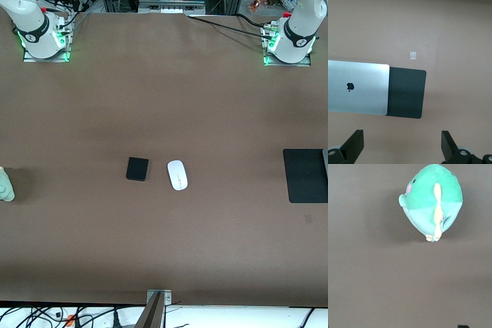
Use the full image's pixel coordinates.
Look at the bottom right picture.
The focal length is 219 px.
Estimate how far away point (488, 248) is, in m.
0.56
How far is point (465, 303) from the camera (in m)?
0.59
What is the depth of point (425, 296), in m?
0.59
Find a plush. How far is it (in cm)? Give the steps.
Pixel: (433, 200)
Edges: (410, 182), (455, 219)
Size in the image = sqrt((455 - 410)**2 + (219 - 182)**2) = 58 px
Real size ~ 10.6 cm
Distance from the camera = focal length * real size / size in the image = 219 * 10.6 / 58 = 40.0 cm
